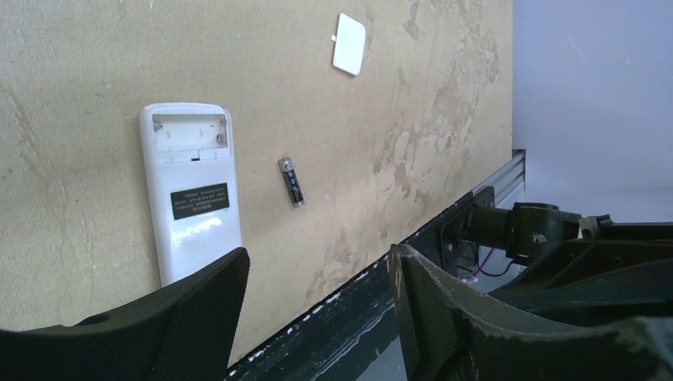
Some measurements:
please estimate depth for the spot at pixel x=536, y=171 73.6 cm
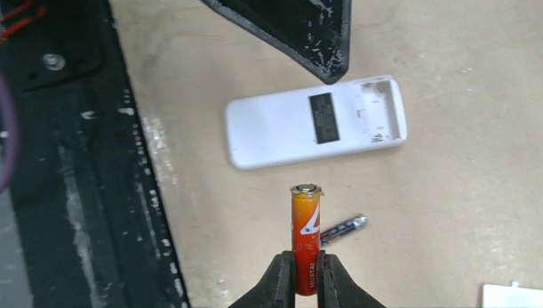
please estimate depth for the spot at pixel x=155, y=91 32.8 cm
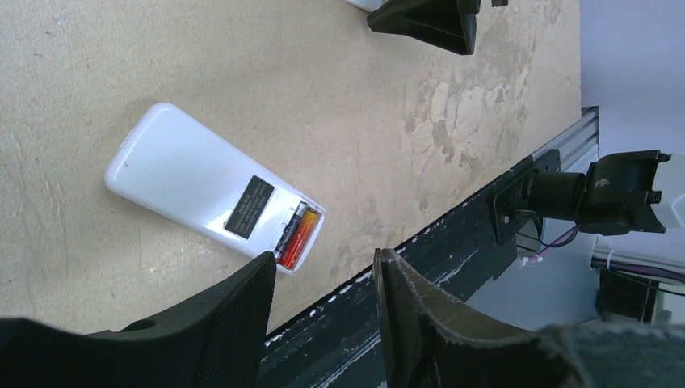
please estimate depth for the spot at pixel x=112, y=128 17.9 cm
